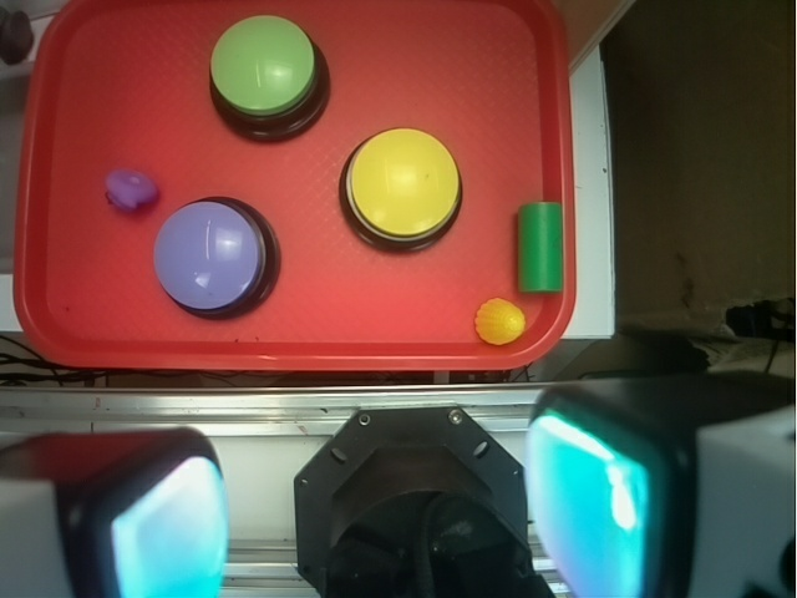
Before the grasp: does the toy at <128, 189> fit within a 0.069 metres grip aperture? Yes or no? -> yes
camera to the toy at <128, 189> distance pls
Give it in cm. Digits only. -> 27.9
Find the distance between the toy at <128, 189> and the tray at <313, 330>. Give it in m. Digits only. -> 0.163
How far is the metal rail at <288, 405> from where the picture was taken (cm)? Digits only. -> 29.5
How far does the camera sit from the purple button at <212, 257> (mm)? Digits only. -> 270
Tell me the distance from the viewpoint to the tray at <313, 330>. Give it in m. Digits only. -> 0.303
